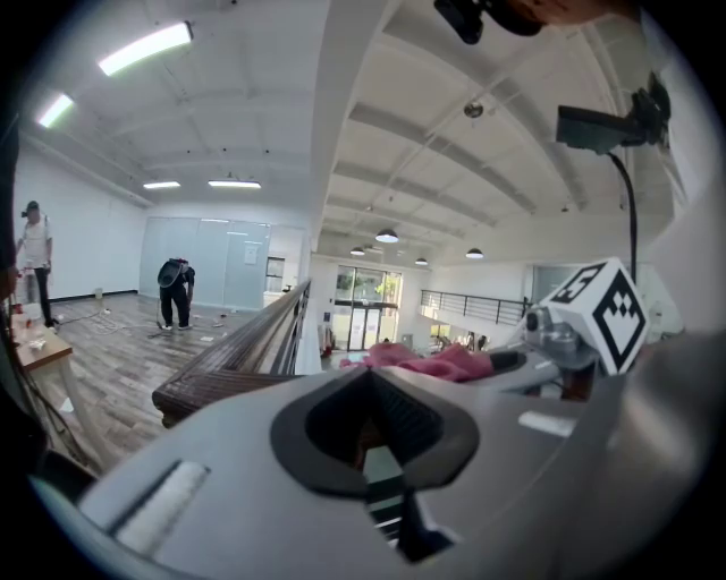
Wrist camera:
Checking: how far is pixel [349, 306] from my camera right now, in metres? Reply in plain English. Approximately 7.59 meters.
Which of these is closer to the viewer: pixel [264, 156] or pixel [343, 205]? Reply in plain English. Pixel [264, 156] is nearer.
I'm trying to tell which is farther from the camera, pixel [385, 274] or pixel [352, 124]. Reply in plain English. My answer is pixel [385, 274].
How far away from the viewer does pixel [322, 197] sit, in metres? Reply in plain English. Close to 2.02 meters.
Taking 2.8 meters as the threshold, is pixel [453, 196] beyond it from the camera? yes
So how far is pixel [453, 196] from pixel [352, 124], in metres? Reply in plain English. Straight line: 3.31 meters.
